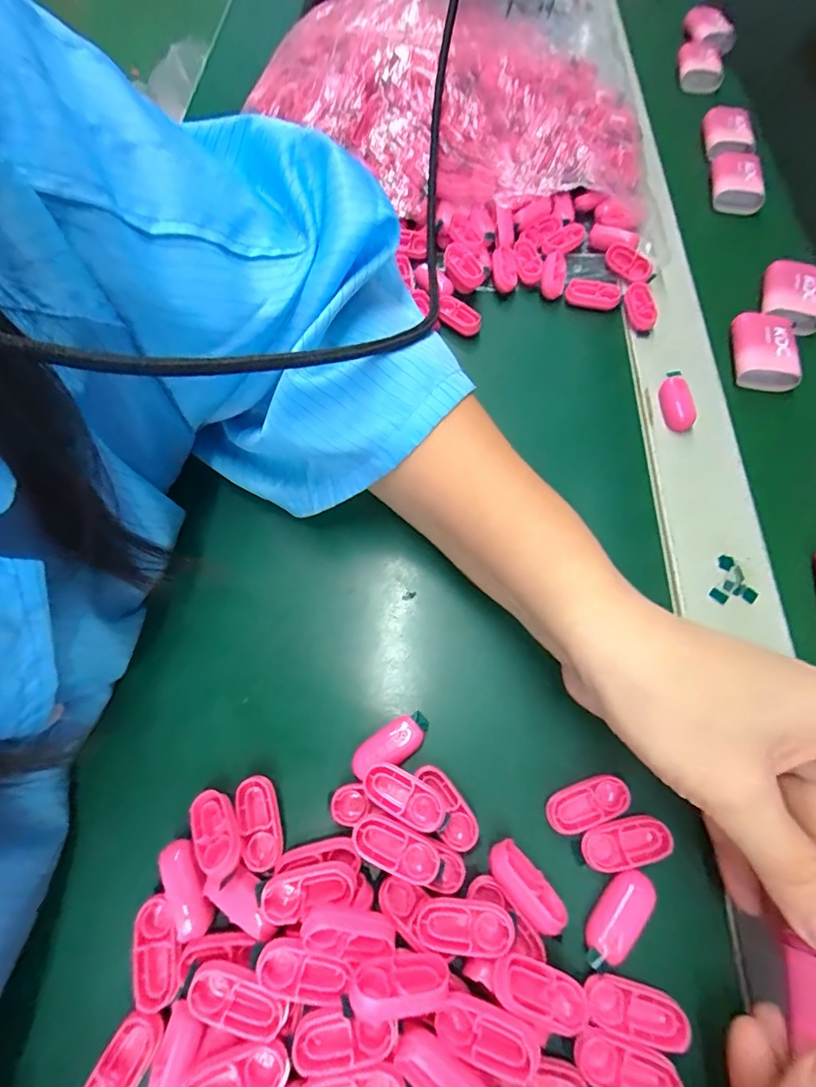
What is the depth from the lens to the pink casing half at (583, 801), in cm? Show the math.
Opposite edges: (548, 823), (627, 786)
Actual size parallel to the image plane: about 3.5 cm
Apparent size = sqrt((627 - 548)^2 + (823 - 786)^2) = 87 px
Focal length: about 480 px
Distance = focal length * actual size / apparent size = 480 * 3.5 / 87 = 19.3 cm
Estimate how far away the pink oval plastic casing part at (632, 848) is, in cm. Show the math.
Opposite edges: (583, 859), (670, 831)
Actual size parallel to the image plane: about 3.6 cm
Apparent size = sqrt((670 - 583)^2 + (859 - 831)^2) = 91 px
Distance = focal length * actual size / apparent size = 480 * 3.6 / 91 = 19.0 cm
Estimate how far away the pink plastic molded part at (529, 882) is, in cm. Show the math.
Opposite edges: (493, 845), (560, 934)
Actual size parallel to the image plane: about 4.2 cm
Apparent size = sqrt((560 - 493)^2 + (934 - 845)^2) = 111 px
Distance = focal length * actual size / apparent size = 480 * 4.2 / 111 = 18.2 cm
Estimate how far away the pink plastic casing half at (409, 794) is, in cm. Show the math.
Opposite edges: (368, 772), (443, 823)
Actual size parallel to the image plane: about 3.7 cm
Apparent size = sqrt((443 - 368)^2 + (823 - 772)^2) = 91 px
Distance = focal length * actual size / apparent size = 480 * 3.7 / 91 = 19.5 cm
